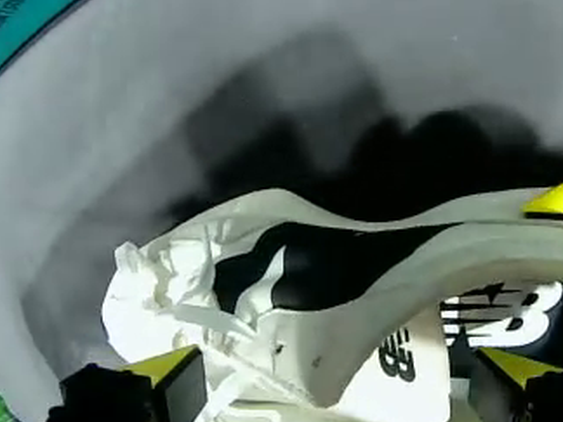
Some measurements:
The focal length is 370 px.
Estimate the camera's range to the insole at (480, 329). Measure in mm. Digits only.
126

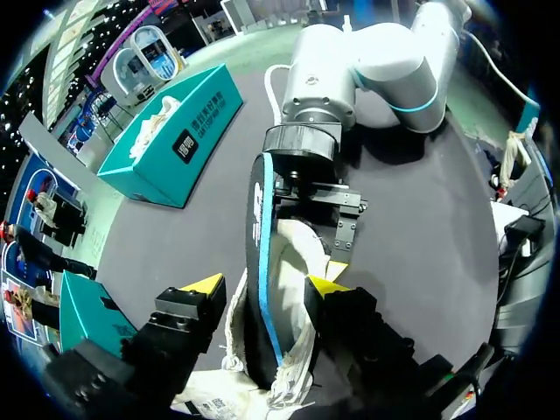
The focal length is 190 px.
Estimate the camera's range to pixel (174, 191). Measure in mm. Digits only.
325

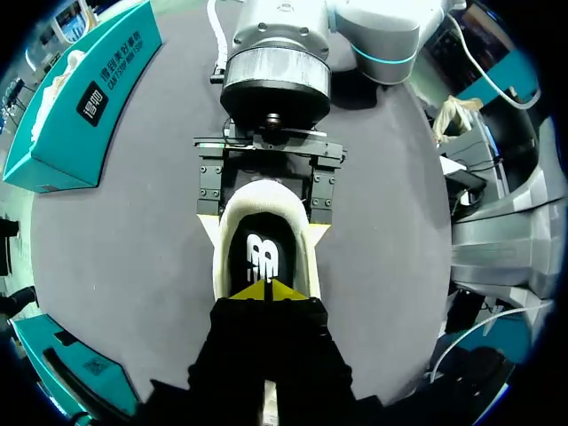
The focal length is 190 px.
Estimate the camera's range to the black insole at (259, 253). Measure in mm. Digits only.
169

